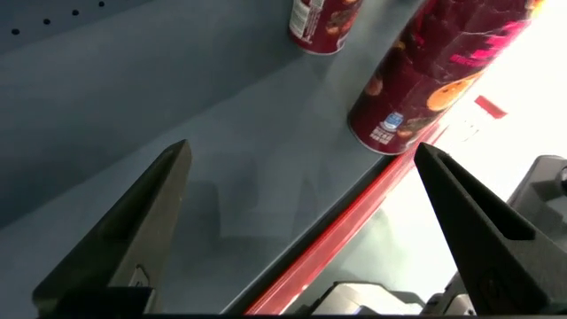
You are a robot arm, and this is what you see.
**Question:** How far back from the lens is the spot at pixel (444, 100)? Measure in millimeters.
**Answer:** Around 213 mm.

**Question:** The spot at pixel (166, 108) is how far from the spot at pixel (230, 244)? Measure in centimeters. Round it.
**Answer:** Around 13 cm.

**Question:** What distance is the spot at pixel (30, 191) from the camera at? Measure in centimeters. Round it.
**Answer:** Around 20 cm.

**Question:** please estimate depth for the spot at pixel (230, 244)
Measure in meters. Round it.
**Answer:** Around 0.20 m.

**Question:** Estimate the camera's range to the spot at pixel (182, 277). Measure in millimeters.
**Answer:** Around 184 mm.

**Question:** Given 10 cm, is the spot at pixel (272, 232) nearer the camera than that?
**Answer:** Nope.

